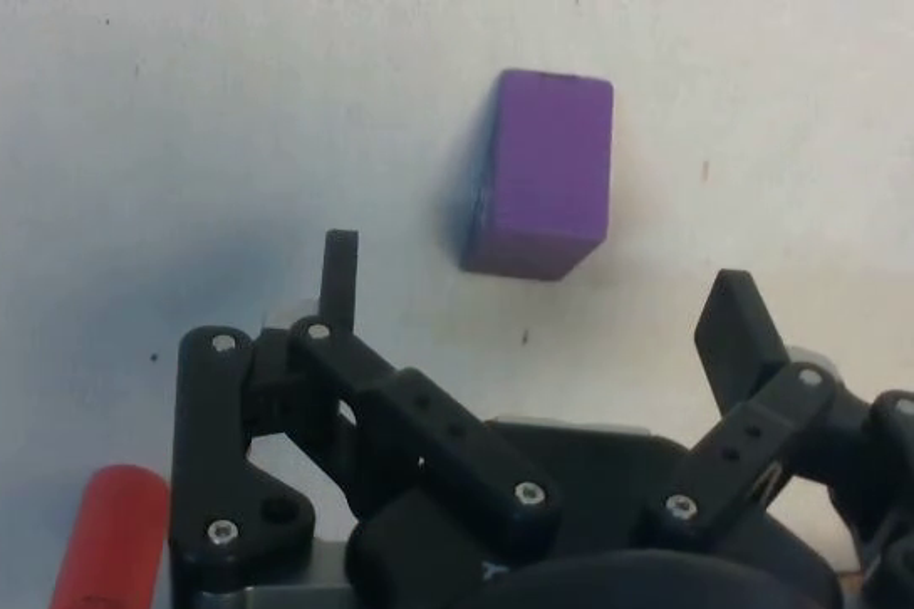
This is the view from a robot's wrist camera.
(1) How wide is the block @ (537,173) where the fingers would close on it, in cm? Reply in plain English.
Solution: roughly 3.0 cm
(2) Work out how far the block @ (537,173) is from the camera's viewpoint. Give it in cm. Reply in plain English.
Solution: Close to 24.9 cm.
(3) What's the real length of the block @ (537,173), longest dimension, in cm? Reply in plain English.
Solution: I make the block @ (537,173) about 5.6 cm.
